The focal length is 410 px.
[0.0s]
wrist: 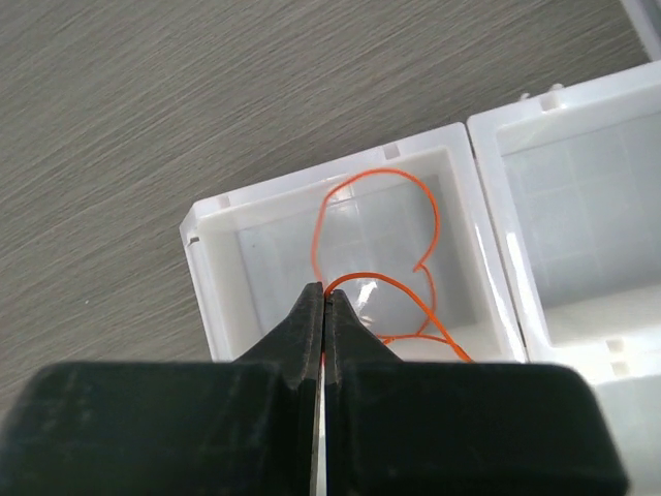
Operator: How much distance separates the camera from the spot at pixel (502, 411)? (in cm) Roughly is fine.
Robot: 3
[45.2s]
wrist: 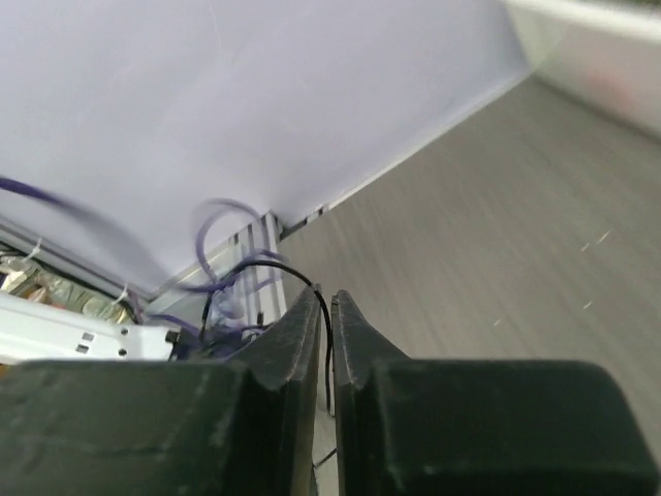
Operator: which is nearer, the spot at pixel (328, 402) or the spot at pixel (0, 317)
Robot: spot at pixel (0, 317)
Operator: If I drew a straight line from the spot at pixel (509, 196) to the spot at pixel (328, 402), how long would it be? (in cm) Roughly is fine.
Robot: 28
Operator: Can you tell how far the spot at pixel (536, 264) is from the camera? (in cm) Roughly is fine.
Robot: 37
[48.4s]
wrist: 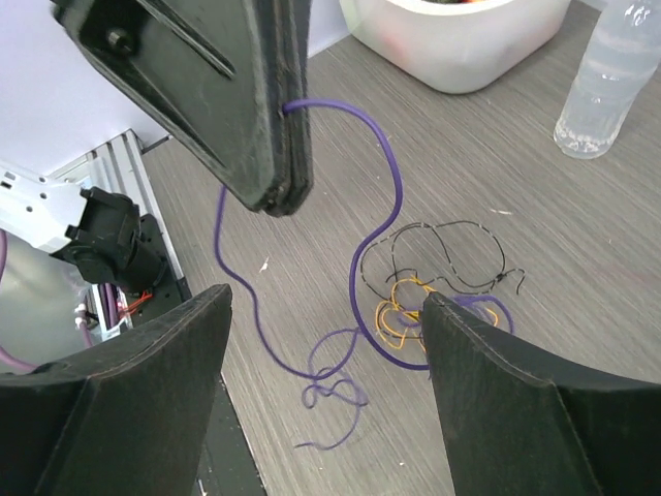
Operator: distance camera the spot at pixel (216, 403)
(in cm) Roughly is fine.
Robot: 44
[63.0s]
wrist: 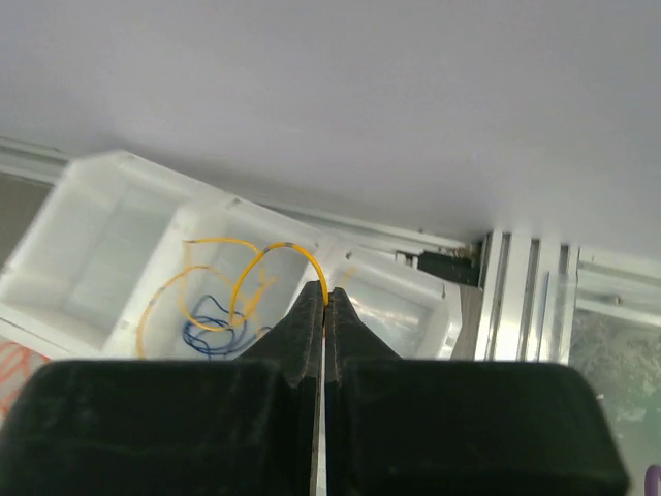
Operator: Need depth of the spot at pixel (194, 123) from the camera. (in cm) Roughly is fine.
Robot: 33
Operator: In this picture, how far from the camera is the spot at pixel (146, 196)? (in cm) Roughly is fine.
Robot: 42
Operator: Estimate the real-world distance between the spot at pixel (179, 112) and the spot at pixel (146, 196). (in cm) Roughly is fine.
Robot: 14
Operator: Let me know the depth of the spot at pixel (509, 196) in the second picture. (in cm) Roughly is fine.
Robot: 42
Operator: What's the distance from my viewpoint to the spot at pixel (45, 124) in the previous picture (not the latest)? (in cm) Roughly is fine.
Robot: 63
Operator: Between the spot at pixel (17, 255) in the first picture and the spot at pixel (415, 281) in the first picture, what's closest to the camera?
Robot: spot at pixel (415, 281) in the first picture
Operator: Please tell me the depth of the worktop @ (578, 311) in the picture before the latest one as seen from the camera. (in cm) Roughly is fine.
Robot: 40
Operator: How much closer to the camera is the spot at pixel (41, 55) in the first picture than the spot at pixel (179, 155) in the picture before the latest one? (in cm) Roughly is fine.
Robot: 32
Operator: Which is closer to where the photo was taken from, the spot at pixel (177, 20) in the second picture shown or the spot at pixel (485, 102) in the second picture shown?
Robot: spot at pixel (177, 20) in the second picture shown
